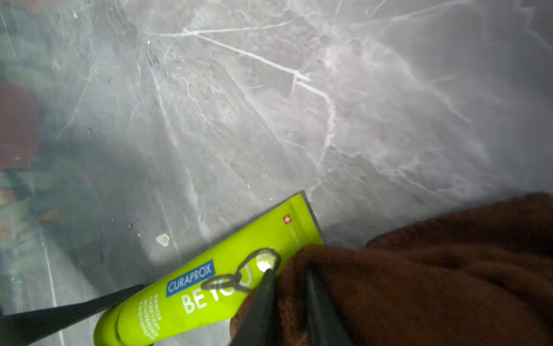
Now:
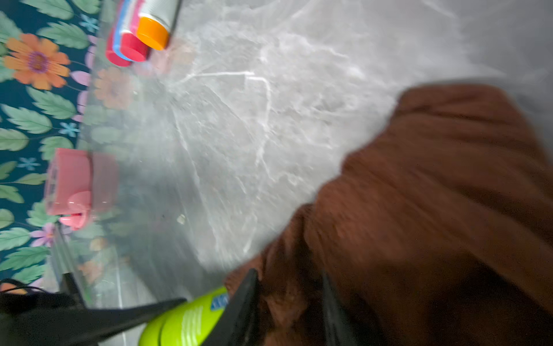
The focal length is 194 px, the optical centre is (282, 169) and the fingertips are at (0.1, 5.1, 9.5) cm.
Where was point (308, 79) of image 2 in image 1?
[401, 127]
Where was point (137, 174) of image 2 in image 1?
[83, 148]
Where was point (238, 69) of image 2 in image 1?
[282, 61]
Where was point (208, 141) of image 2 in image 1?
[217, 150]
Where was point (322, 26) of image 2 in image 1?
[438, 59]
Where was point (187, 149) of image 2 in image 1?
[178, 147]
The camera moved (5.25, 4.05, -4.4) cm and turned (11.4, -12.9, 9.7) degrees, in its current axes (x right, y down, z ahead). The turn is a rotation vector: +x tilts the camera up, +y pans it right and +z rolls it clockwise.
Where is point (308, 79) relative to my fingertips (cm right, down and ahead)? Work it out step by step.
In image 1: (401, 127)
Lens distortion: small
Corrected for the turn = (401, 127) rotated by (-11.4, 12.9, -9.7) degrees = (458, 136)
Parallax in x = 458 − 308 = 150 px
Pixels from centre = 458 − 282 = 176 px
Depth = (focal length × move right − pixels from centre × move ahead) / parallax = (194 × 5.25 − 176 × (-4.4)) / 150 = (1018.5 − (-774.4)) / 150 = 1792.9 / 150 = 12.0 cm
Right of the camera ≈ 1.6 cm
Down from the camera ≈ -5.1 cm
Offset = (right, down, depth) − fingertips = (1.6, -5.1, 12.0) − (0.1, 5.1, 9.5) = (1.5, -10.2, 2.5) cm
If I closed now, would that point be between the fingertips? no
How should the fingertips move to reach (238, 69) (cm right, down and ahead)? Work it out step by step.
In image 1: (282, 61)
Lens distortion: small
Corrected for the turn = (282, 61) rotated by (-11.4, 12.9, -9.7) degrees = (310, 104)
Parallax in x = 310 − 238 = 72 px
Pixels from centre = 310 − 282 = 28 px
Depth = (focal length × move right − pixels from centre × move ahead) / parallax = (194 × 5.25 − 28 × (-4.4)) / 72 = (1018.5 − (-123.2)) / 72 = 1141.7 / 72 = 15.9 cm
Right of the camera ≈ -3.6 cm
Down from the camera ≈ -7.6 cm
Offset = (right, down, depth) − fingertips = (-3.6, -7.6, 15.9) − (0.1, 5.1, 9.5) = (-3.7, -12.7, 6.4) cm
If I closed now, would that point be between the fingertips? no
